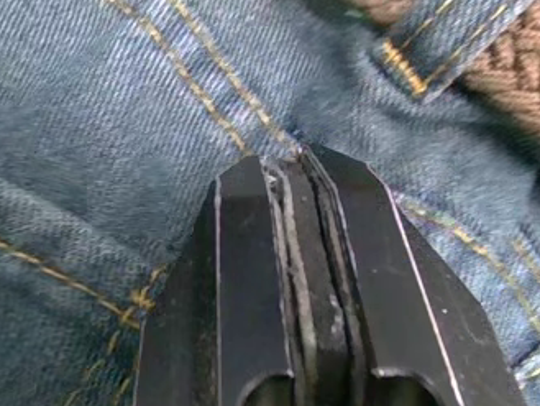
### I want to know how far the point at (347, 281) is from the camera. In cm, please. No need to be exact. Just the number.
7

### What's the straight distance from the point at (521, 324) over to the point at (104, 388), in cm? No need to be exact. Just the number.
7

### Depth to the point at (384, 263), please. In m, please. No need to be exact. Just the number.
0.07

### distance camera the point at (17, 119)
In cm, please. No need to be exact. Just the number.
10

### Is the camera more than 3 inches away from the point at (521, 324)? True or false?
True.

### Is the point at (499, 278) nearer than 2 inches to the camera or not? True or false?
False.

